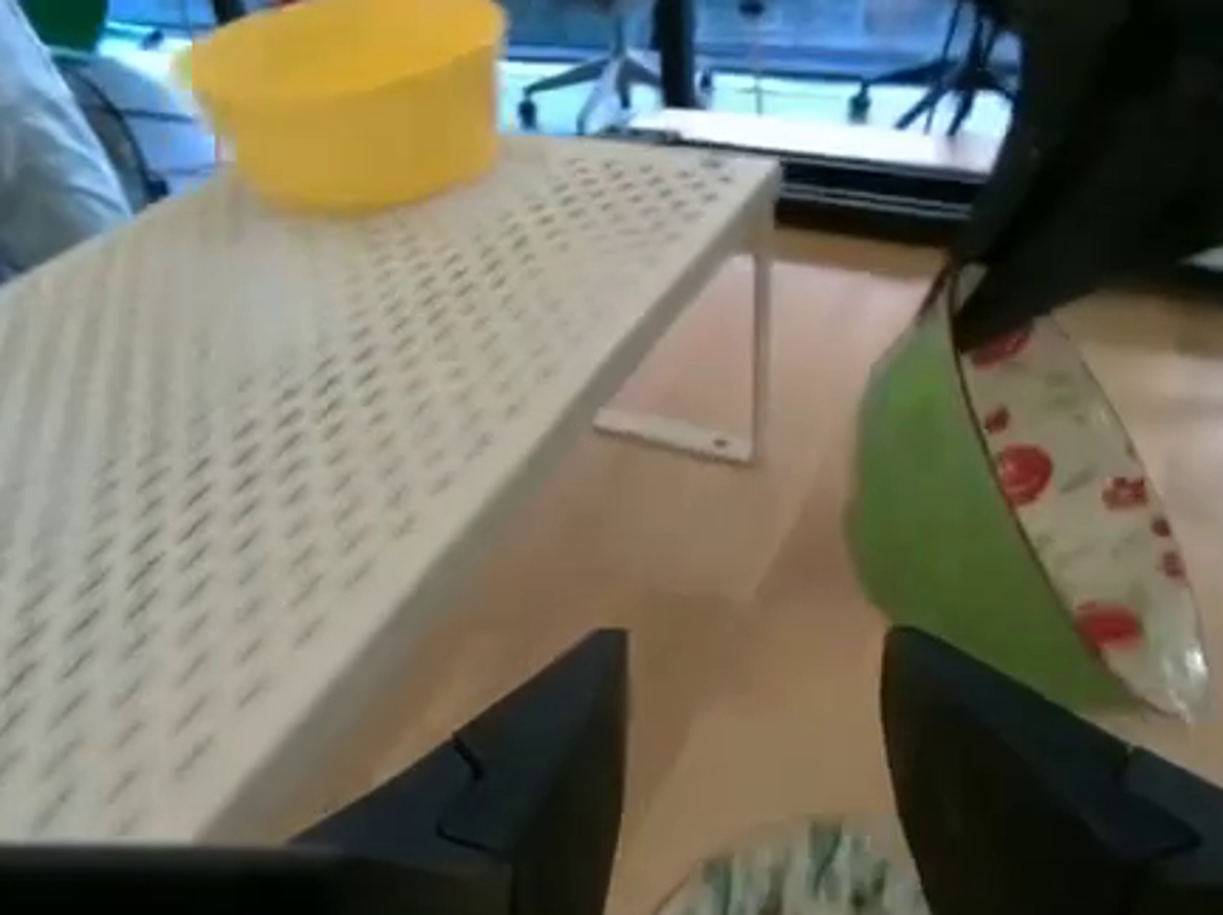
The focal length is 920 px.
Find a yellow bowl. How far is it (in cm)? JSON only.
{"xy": [320, 100], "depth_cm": 28.7}
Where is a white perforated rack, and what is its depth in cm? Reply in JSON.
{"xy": [114, 518], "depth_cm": 21.5}
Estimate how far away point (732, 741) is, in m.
0.31
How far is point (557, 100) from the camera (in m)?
3.26
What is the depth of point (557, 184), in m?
0.33
